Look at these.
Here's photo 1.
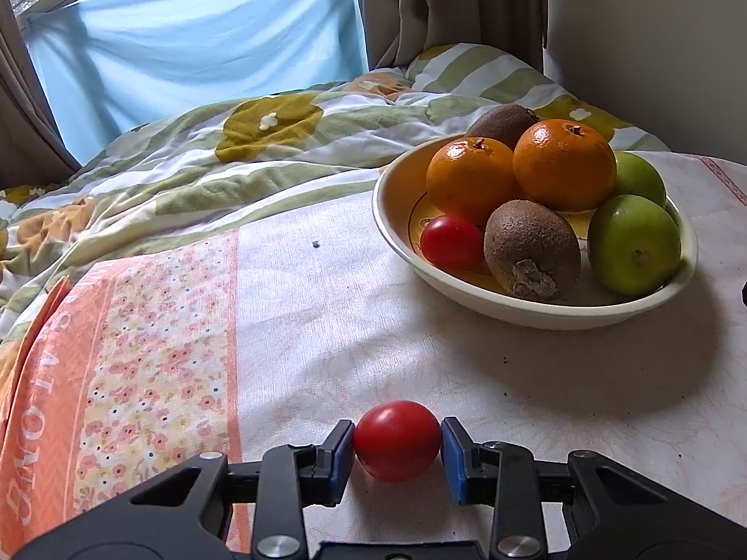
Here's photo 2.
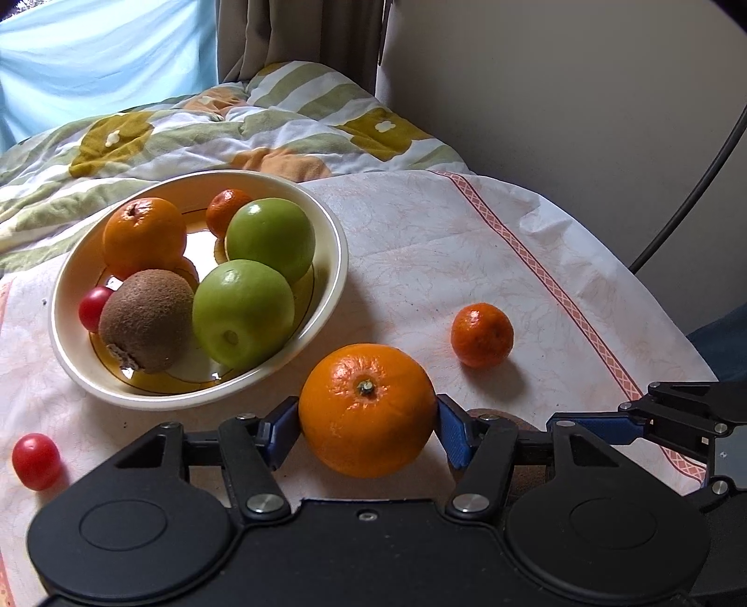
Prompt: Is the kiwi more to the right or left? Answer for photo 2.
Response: left

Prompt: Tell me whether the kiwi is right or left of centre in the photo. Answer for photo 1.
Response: right

